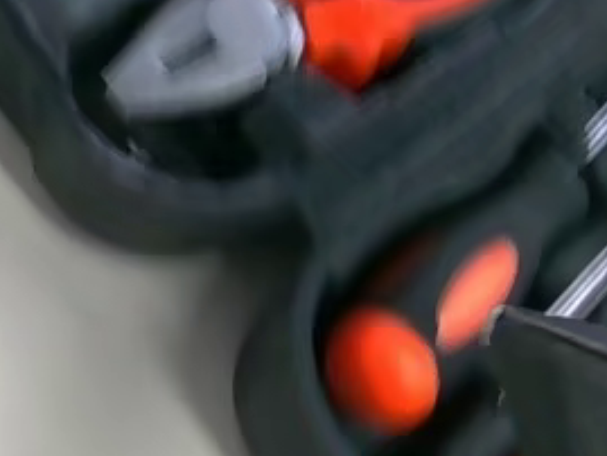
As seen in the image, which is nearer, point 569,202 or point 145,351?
point 145,351

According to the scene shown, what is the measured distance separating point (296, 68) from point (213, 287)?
45 millimetres

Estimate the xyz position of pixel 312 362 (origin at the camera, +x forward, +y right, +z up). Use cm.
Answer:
(15.2, 0.1, -2.3)

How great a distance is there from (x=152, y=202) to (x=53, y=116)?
0.022 meters

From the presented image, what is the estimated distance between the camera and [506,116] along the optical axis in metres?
0.208

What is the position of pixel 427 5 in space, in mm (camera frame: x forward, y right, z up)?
(205, 26, 48)

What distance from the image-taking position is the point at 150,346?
0.159 m

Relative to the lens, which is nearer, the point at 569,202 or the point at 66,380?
the point at 66,380

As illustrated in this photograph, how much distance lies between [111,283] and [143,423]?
26 millimetres

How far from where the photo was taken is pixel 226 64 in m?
0.167

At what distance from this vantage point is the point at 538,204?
203mm

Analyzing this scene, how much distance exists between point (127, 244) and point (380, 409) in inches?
2.11

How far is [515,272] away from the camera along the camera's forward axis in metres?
0.187

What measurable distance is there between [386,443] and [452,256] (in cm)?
3.9

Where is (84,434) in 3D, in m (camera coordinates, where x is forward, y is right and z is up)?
(0.144, -0.036, -0.035)

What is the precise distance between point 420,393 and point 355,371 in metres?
0.012

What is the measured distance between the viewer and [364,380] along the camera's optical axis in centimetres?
16.1

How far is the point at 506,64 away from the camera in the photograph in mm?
212

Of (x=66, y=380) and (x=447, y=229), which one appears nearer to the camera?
(x=66, y=380)

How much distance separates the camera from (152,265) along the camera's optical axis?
167mm

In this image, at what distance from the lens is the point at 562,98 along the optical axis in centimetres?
22.9
